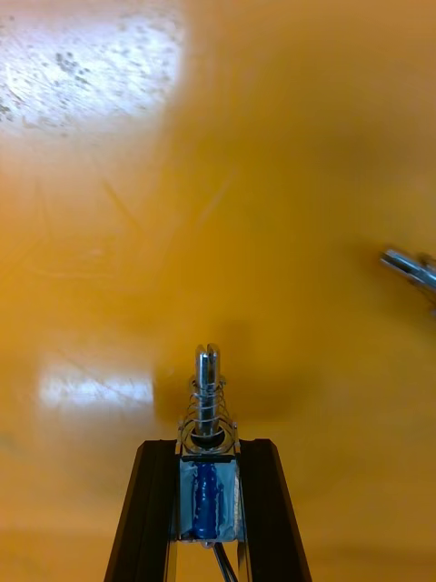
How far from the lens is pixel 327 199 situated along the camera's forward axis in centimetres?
8.8

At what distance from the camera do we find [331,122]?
8.1cm

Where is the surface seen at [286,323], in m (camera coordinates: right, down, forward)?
(0.022, 0.012, 0.101)

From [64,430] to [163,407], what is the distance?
3.5cm

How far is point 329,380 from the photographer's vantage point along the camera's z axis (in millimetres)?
108

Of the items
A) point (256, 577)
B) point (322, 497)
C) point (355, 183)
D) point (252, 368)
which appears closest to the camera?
point (256, 577)

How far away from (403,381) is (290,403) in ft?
0.11

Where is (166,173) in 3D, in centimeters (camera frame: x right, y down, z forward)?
(-1.0, -2.6, 8.6)

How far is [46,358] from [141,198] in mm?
57

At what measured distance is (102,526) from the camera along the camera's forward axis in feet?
0.45

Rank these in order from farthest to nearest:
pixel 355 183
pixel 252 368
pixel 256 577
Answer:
pixel 252 368, pixel 355 183, pixel 256 577

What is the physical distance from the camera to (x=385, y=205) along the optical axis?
8.8 centimetres

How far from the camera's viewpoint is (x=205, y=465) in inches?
3.52

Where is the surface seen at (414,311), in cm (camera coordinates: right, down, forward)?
(5.7, 0.8, 9.9)

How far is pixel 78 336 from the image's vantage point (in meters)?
0.10

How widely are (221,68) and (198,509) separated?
103 millimetres

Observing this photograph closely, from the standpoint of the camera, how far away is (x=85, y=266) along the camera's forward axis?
0.313ft

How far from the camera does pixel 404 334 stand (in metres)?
0.10

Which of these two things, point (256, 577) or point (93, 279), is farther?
point (93, 279)

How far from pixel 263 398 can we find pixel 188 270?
0.157ft

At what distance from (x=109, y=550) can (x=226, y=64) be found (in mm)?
173

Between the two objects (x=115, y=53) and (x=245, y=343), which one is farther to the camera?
(x=245, y=343)

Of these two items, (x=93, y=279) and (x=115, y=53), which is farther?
(x=93, y=279)
